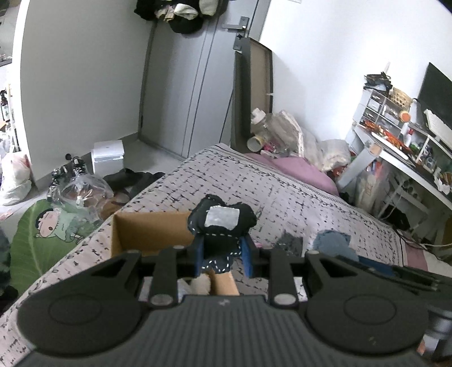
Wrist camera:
(1) Which has the larger distance to the camera, the white tag at x=220, y=216 or the brown cardboard box at x=156, y=231?
Solution: brown cardboard box
(2) Give an estimate of the overall length of the white tag at x=220, y=216. Report lengths in millimetres. Just the number.
Solution: 23
